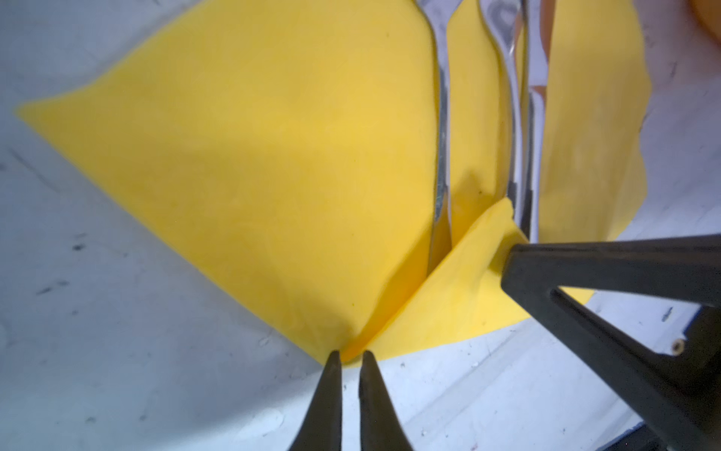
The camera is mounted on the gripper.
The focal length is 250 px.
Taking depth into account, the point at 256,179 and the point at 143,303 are 4.9 cm apart.
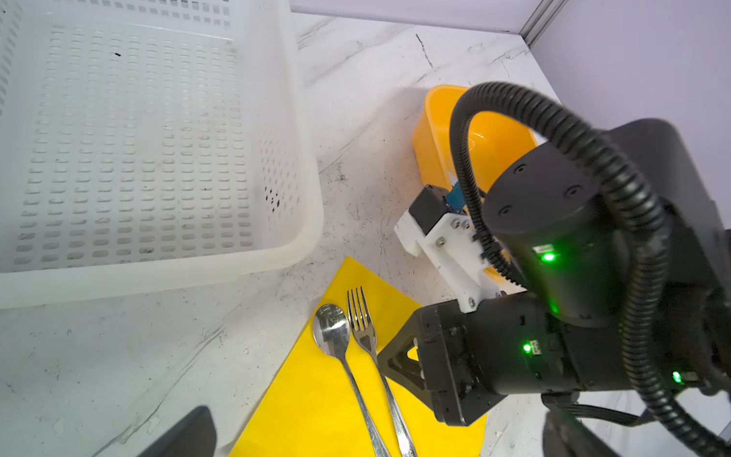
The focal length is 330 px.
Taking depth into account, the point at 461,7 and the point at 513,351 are 63.1 cm apart.
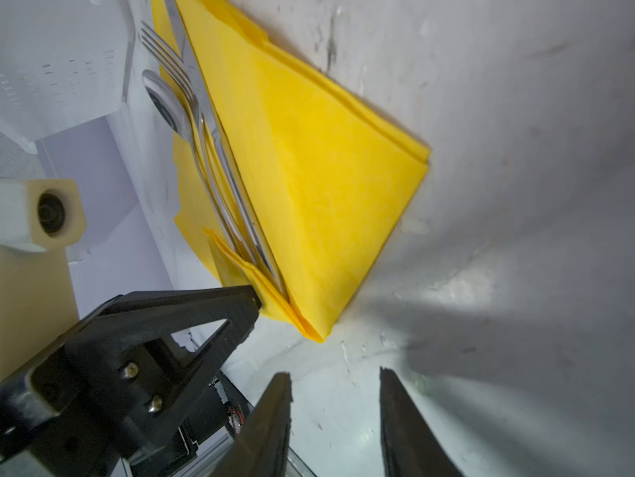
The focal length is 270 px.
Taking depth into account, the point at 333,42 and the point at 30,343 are 18.1 cm apart.
